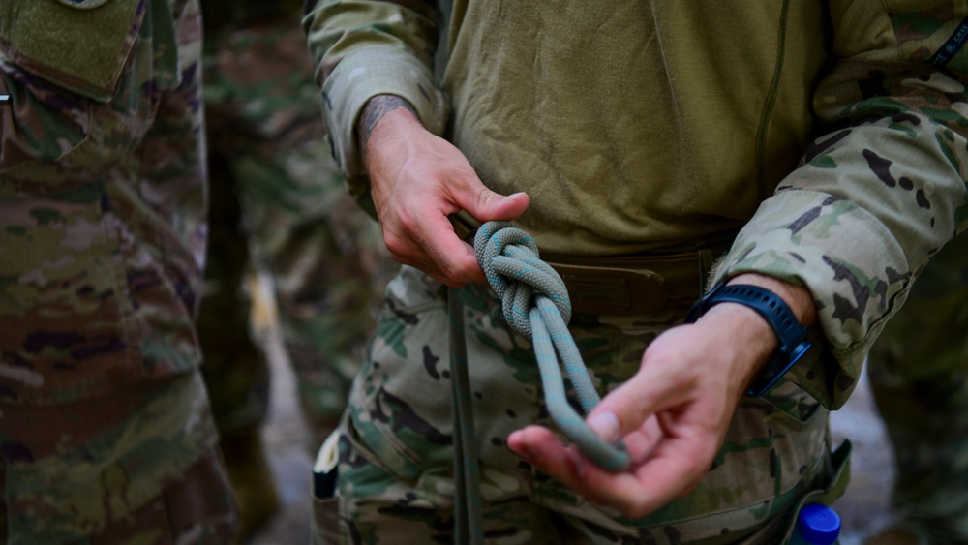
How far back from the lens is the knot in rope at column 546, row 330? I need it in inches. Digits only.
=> 31.3
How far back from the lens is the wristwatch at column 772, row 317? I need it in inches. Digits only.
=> 30.4
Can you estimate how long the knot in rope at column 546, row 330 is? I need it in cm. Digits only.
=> 16.8
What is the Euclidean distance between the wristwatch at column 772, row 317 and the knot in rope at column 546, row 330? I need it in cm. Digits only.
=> 13.4
